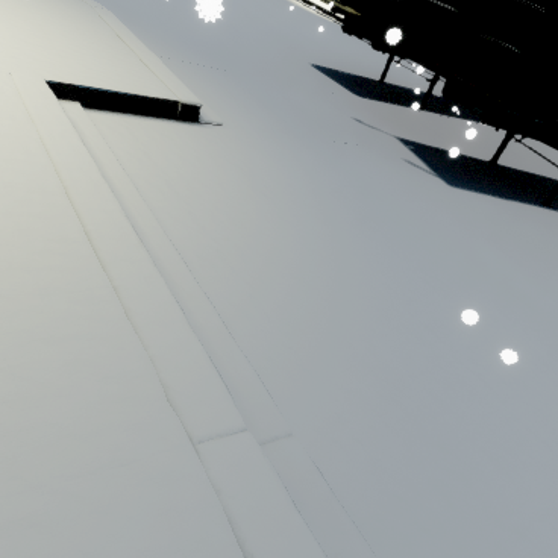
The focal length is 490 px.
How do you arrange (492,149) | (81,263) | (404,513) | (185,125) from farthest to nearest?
(492,149), (185,125), (81,263), (404,513)

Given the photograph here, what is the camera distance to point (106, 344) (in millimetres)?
2724

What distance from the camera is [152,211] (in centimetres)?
460

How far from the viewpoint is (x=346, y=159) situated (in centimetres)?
786

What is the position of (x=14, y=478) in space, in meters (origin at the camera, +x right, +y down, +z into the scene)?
(-1.10, 0.83, 1.96)

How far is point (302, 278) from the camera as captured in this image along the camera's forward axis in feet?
14.9

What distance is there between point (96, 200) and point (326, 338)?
6.95ft

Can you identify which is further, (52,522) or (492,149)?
(492,149)

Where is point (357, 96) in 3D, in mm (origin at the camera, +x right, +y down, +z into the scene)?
(1928, -4469, 12305)

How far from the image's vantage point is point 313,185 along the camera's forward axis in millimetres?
6485

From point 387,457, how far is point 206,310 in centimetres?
161

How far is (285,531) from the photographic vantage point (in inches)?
83.6

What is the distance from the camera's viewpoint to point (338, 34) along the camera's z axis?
22.0m

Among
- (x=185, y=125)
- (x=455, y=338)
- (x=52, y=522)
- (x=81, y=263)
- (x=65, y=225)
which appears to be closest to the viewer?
(x=52, y=522)

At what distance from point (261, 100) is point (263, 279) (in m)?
5.73

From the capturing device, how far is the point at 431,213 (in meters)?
7.18

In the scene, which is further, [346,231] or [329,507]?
[346,231]

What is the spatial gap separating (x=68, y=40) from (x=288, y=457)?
274 inches

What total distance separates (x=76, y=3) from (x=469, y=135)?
729 centimetres

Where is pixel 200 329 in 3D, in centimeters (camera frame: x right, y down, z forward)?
(-54, 36, 336)

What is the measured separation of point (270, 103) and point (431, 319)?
587cm

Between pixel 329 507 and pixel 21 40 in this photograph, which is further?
pixel 21 40

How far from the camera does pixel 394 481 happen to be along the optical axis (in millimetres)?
2935
